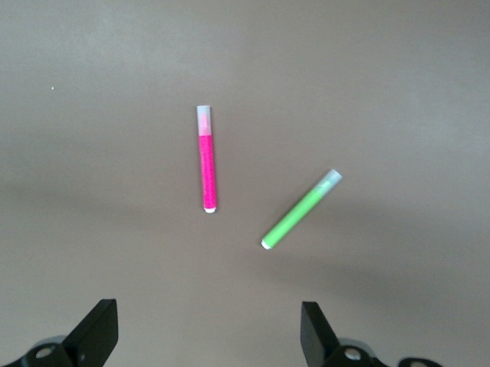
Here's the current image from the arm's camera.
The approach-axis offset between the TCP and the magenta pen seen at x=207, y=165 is 23.5 cm.
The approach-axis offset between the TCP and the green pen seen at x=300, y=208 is 22.9 cm.
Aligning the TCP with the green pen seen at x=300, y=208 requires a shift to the right.
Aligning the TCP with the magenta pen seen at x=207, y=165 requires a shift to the left.
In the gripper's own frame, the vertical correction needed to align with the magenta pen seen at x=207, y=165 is 7.0 cm up.
